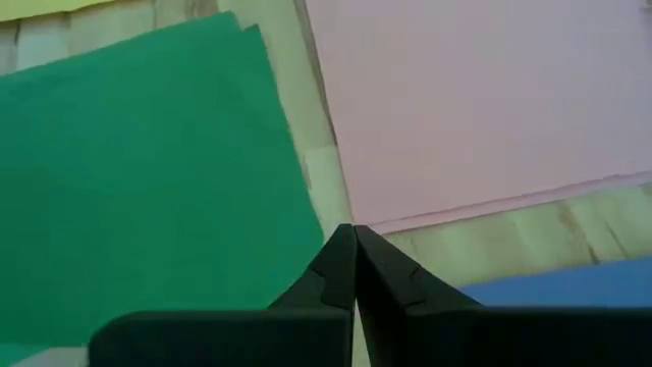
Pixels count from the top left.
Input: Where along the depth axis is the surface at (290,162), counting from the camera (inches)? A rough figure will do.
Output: 10 in.
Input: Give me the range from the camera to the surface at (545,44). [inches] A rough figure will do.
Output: 11 in.
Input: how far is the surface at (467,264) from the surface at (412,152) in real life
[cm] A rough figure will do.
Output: 9 cm.
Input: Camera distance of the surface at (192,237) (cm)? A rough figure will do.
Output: 23 cm.
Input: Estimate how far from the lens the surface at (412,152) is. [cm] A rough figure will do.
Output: 25 cm.
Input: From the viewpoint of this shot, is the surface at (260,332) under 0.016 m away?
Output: No.
